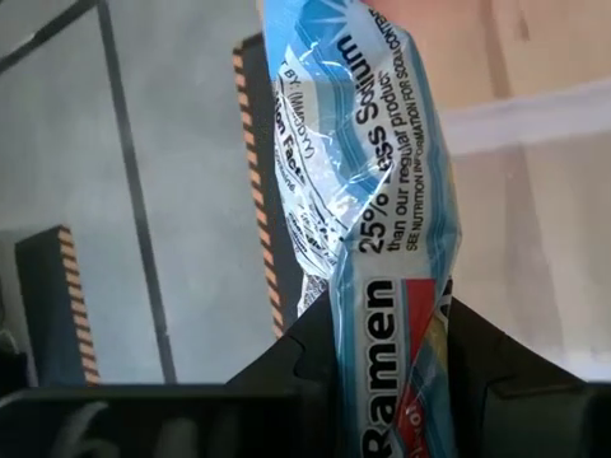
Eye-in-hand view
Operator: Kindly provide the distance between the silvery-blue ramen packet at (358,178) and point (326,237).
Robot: Approx. 1.3 centimetres.
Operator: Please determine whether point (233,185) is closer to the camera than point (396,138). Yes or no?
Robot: No.
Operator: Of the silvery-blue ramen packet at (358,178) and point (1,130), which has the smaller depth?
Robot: The silvery-blue ramen packet at (358,178).
